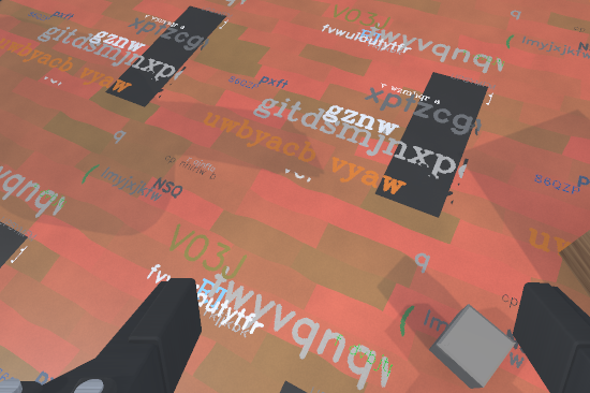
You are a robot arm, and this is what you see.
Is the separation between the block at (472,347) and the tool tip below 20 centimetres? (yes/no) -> yes
